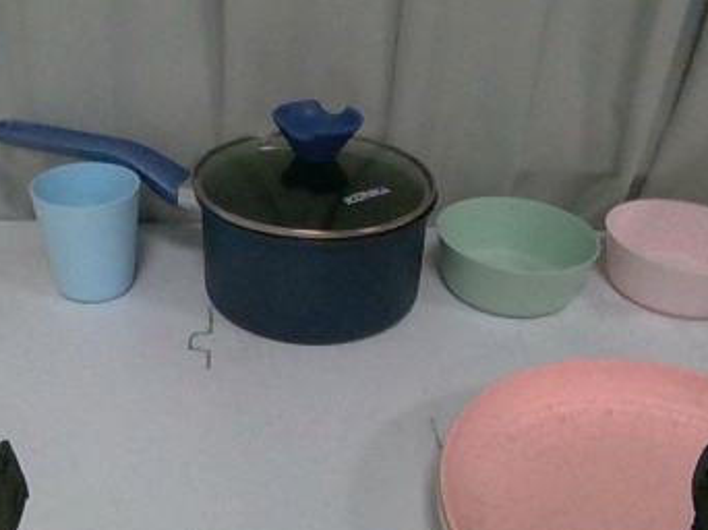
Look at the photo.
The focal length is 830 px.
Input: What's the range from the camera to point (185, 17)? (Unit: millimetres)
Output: 579 millimetres
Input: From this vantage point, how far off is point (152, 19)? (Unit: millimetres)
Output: 576 millimetres
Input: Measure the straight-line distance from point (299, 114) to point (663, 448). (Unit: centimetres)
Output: 30.1 centimetres
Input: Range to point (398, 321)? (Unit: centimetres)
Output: 60.5 centimetres
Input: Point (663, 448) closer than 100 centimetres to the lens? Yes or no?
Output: Yes
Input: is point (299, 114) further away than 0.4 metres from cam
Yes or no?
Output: Yes
